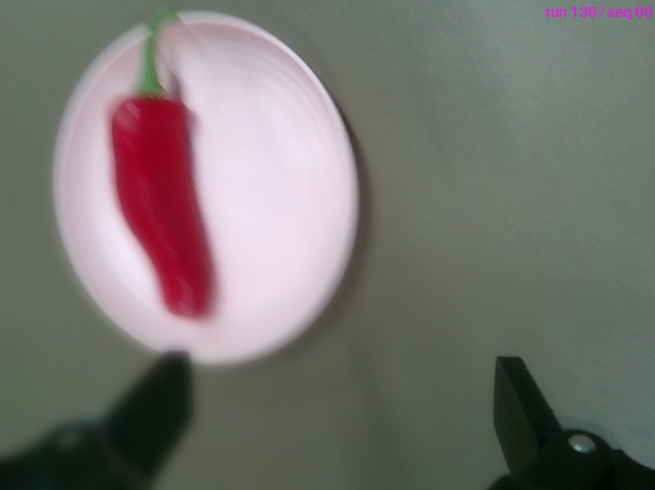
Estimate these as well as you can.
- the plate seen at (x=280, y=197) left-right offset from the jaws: left by 4.6 cm
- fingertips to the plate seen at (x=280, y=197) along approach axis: 14.2 cm
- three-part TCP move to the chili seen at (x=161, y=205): left by 11.1 cm, up by 4.3 cm and forward by 13.0 cm
